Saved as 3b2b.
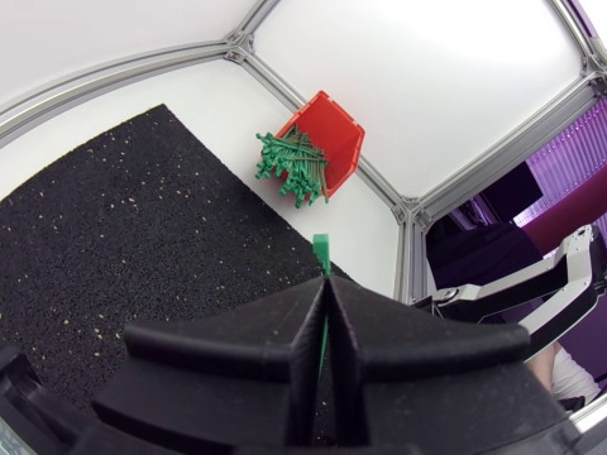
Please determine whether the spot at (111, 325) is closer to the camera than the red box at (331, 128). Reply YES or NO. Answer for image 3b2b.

YES.

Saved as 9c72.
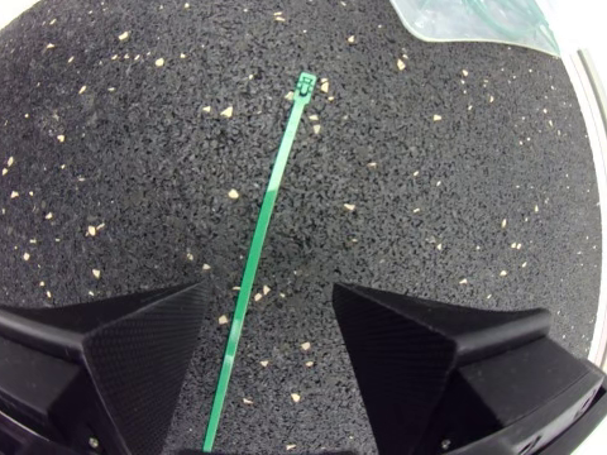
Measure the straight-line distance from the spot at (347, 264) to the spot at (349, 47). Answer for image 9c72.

11.5 centimetres.

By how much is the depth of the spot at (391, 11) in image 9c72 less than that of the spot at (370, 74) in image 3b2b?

49.9 centimetres.

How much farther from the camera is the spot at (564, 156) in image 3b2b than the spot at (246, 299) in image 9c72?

173.7 centimetres.

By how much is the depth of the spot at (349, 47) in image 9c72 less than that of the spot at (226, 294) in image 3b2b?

20.9 centimetres.

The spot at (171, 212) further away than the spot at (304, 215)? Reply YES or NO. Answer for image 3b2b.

NO.

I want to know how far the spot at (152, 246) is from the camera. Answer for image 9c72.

12.2 centimetres.

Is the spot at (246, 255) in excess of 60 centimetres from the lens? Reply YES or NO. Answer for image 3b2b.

NO.

